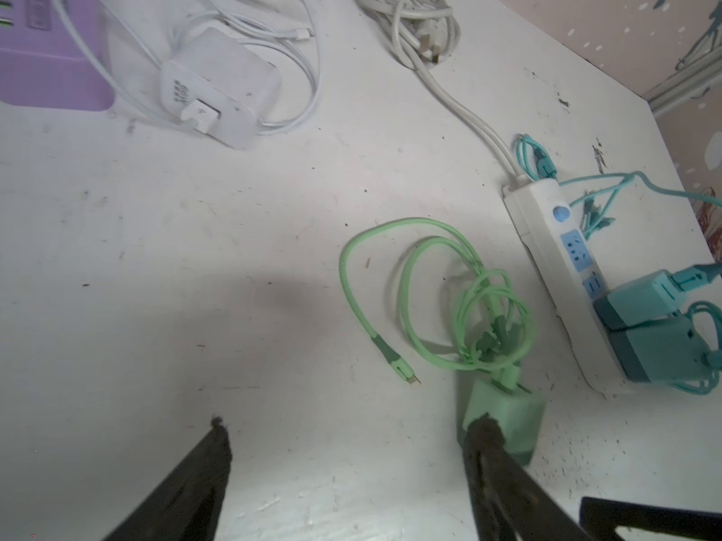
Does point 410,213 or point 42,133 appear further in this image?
point 410,213

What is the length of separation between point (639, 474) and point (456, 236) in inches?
10.11

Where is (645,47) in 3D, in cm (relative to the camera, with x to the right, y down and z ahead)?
(53.1, -39.1, 58.9)

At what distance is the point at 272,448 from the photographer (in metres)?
0.152

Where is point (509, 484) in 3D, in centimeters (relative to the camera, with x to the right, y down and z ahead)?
(3.4, 4.6, 7.2)

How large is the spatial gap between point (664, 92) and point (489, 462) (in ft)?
3.034

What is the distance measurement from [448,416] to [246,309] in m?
0.146

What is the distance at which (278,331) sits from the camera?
0.169m

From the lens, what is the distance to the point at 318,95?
23.1cm

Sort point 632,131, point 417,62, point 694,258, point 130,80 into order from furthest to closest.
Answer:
point 632,131
point 694,258
point 417,62
point 130,80

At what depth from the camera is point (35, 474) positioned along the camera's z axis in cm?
11.1

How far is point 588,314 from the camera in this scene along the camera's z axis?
27.2 cm

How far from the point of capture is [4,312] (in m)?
0.118

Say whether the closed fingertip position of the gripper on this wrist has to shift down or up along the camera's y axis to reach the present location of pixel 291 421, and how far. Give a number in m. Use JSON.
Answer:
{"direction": "down", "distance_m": 0.025}

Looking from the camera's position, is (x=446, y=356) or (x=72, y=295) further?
(x=446, y=356)

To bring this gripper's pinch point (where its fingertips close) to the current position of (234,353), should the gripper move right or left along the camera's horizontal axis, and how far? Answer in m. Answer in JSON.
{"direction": "left", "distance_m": 0.060}

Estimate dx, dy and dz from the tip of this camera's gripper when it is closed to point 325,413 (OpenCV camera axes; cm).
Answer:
(-1.4, 2.5, 7.4)

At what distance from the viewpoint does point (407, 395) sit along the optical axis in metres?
0.197

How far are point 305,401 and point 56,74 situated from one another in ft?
0.627

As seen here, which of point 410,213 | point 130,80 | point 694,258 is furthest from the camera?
point 694,258

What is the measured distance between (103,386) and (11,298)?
5.1cm

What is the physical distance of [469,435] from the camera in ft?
0.310

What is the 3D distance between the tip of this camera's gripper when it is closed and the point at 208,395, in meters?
0.085

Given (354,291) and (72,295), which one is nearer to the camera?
(72,295)

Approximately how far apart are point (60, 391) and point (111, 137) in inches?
4.70

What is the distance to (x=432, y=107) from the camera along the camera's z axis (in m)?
0.299

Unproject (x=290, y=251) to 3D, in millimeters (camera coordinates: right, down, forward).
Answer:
(-44, -11, 186)
